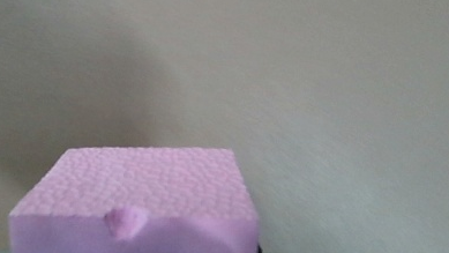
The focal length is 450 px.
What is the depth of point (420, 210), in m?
0.24
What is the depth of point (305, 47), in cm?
22.5
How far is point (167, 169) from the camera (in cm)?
13.3
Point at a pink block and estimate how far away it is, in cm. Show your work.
Pixel: (133, 239)
Opposite edges: (12, 247), (256, 247)
Apparent size = 256 - 12 = 244 px
Actual size ≈ 5.7 cm
Depth = focal length · actual size / apparent size = 450 · 5.7 / 244 = 10.5 cm
